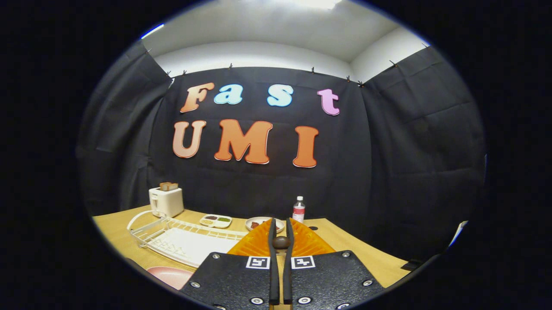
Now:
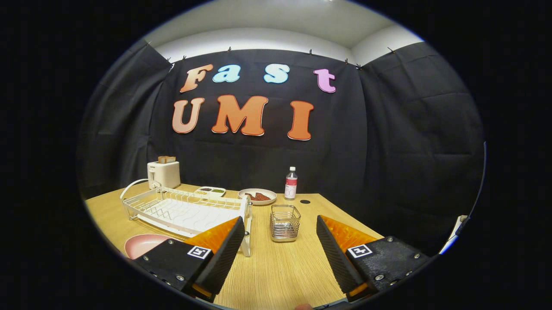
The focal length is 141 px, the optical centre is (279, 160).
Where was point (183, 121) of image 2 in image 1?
[185, 145]
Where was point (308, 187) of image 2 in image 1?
[313, 213]
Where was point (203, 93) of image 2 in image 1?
[204, 115]
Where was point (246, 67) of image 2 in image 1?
[248, 87]
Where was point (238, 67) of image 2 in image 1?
[240, 87]
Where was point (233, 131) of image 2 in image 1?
[237, 158]
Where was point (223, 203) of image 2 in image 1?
[233, 236]
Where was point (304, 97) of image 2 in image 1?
[308, 122]
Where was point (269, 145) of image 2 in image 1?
[274, 173]
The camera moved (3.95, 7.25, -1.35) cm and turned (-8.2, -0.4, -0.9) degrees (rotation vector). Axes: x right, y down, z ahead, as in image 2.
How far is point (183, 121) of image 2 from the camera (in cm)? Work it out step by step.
Same point in image 1: (185, 145)
Lens distortion: too large to triangulate
Estimated depth ≈ 79.5 cm
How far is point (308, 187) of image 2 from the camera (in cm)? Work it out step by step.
Same point in image 1: (313, 213)
Lens distortion: too large to triangulate
Estimated depth ≈ 90.9 cm
